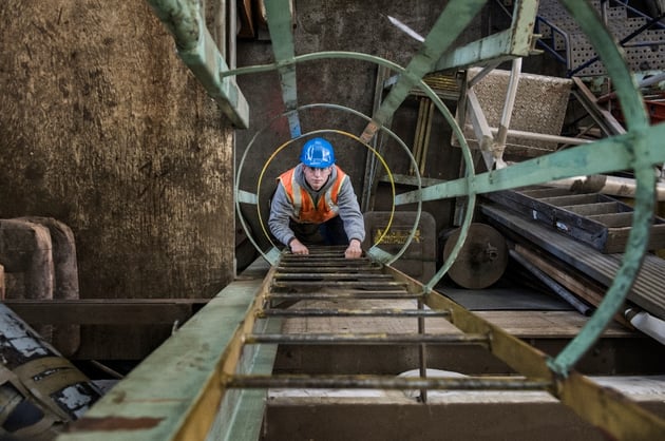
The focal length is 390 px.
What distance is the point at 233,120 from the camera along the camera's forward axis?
2.66m

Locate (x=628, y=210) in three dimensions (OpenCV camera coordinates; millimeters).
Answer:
(3390, -115, 4465)

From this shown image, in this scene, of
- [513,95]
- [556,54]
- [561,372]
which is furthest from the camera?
[556,54]

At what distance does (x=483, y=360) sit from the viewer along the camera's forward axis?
11.7ft

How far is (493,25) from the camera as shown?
233 inches

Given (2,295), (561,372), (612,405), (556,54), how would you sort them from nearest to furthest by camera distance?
(612,405), (561,372), (2,295), (556,54)

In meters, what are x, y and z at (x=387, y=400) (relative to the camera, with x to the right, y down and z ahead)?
(0.40, 1.28, 2.78)

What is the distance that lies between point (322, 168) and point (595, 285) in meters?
3.08

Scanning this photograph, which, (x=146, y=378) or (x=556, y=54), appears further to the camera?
(x=556, y=54)

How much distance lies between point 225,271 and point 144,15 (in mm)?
1947

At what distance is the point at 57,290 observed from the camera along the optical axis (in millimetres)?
2604

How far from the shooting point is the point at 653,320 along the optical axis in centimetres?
346

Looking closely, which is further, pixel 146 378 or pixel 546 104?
pixel 546 104

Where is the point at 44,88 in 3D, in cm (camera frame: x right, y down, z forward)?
(-201, -93, 273)

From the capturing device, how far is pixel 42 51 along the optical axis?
2744 millimetres

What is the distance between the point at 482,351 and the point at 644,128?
3148mm

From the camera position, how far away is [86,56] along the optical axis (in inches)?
109

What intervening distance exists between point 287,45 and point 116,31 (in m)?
1.76

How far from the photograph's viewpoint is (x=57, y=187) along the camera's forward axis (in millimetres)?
2758

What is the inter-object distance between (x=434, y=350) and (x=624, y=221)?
9.09 feet

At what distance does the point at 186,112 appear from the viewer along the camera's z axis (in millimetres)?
2830

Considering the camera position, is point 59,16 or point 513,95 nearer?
point 59,16

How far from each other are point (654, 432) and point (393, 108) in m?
2.15
